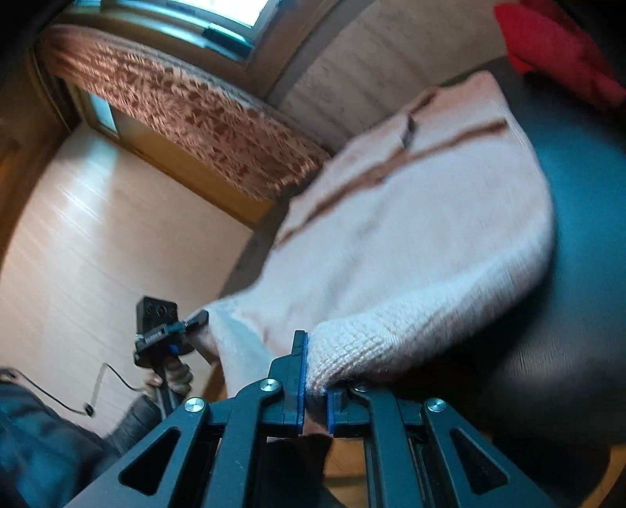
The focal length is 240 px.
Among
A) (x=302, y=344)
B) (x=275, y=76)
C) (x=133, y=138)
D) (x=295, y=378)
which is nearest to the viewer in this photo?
(x=295, y=378)

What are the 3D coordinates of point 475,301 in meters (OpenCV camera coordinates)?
(0.065, 0.014, 0.079)

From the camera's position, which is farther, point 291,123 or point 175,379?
point 291,123

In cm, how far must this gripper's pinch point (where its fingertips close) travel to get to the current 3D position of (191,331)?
20.4

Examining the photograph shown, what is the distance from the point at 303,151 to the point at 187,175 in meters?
1.31

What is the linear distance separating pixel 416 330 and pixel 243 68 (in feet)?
2.81

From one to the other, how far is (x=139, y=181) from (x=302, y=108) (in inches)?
64.11

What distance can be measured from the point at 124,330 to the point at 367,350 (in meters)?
1.90

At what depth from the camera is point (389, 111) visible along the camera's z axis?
58.0cm

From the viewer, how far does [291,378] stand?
0.08 metres

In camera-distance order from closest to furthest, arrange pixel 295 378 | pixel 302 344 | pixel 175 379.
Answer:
1. pixel 295 378
2. pixel 302 344
3. pixel 175 379

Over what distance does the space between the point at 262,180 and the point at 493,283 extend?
0.91 metres

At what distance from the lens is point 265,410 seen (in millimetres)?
67

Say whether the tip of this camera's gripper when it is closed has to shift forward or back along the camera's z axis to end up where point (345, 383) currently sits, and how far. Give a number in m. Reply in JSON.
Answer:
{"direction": "back", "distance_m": 0.051}

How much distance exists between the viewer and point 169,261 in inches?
62.60

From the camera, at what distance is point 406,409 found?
0.211 feet

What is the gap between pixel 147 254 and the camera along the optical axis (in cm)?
150.5

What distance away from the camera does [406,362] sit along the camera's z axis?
8.0 cm

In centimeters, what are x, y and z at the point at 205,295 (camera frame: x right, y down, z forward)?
(-81.0, 22.3, 170.3)

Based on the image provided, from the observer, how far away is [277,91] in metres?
0.63

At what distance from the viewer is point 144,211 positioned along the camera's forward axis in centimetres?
152.4

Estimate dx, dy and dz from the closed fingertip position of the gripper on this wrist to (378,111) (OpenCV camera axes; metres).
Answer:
(0.198, -0.501, 0.465)

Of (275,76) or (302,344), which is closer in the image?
(302,344)

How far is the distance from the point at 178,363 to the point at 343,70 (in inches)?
30.15

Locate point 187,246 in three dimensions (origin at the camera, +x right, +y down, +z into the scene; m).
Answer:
(-0.957, -0.148, 1.677)

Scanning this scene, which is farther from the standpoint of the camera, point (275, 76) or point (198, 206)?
point (198, 206)

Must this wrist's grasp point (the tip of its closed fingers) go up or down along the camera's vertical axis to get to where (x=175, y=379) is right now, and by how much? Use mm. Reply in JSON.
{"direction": "down", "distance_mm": 112}
